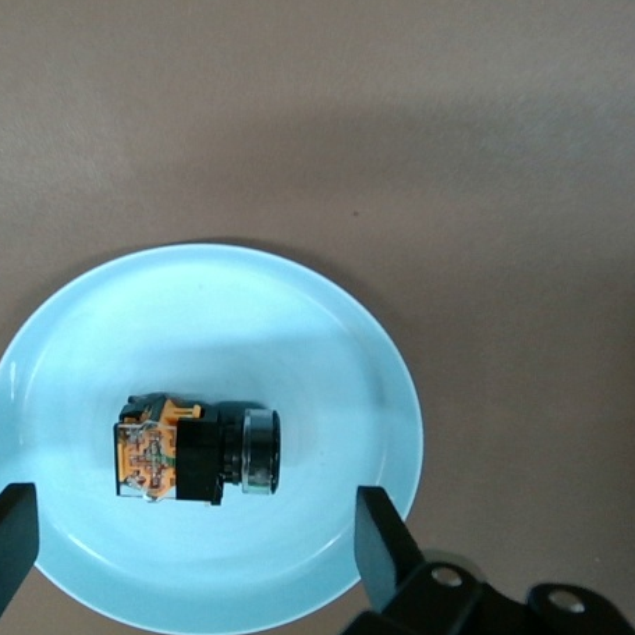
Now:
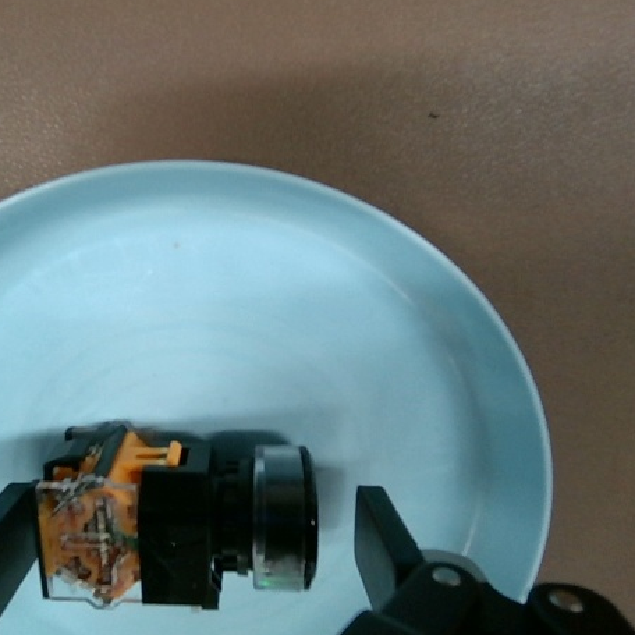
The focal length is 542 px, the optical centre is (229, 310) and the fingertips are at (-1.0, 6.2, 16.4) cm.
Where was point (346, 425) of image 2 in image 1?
[301, 398]
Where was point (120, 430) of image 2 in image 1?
[162, 398]
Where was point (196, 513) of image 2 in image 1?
[209, 445]
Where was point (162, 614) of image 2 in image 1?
[187, 506]
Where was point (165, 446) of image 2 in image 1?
[190, 407]
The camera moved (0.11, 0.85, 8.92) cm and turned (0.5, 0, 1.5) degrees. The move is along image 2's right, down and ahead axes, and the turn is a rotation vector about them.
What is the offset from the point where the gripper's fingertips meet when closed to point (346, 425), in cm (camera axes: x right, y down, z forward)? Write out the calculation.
Same point in image 1: (301, 398)
Lens distortion: small
Corrected for the turn = (301, 398) rotated by (-0.5, 0, -1.5) degrees = (303, 401)
Disparity in x = 303 − 346 = -43 px
Pixels from centre = 303 − 229 = 74 px
Depth = (focal length × move right − pixels from centre × move ahead) ÷ disparity = (542 × 0.11 − 74 × 8.92) ÷ (-43) = (59.62 − 660.08) ÷ (-43) = -600.46 ÷ (-43) = 14.0 cm
Right of the camera = (x − centre x) × depth ÷ focal length = (346 − 229) × 14.0 ÷ 542 = 3.0 cm
Down from the camera = (y − centre y) × depth ÷ focal length = (425 − 310) × 14.0 ÷ 542 = 3.0 cm
From the fingertips = (right, down, depth) − fingertips = (3.0, 3.0, 14.0) − (-1.0, 6.2, 16.4) = (4.0, -3.2, -2.4) cm
Between the fingers? no
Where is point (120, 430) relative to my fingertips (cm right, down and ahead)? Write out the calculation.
Same point in image 1: (162, 398)
Lens distortion: small
Corrected for the turn = (162, 398) rotated by (-0.5, 0, -1.5) degrees = (164, 405)
Disparity in x = 164 − 120 = 44 px
Pixels from centre = 164 − 229 = -65 px
Depth = (focal length × move right − pixels from centre × move ahead) ÷ disparity = (542 × 0.11 − (-65) × 8.92) ÷ 44 = (59.62 − (-579.8)) ÷ 44 = 639.42 ÷ 44 = 14.5 cm
Right of the camera = (x − centre x) × depth ÷ focal length = (120 − 229) × 14.5 ÷ 542 = -2.9 cm
Down from the camera = (y − centre y) × depth ÷ focal length = (430 − 310) × 14.5 ÷ 542 = 3.2 cm
From the fingertips = (right, down, depth) − fingertips = (-2.9, 3.2, 14.5) − (-1.0, 6.2, 16.4) = (-1.9, -3.0, -1.9) cm
Between the fingers? no
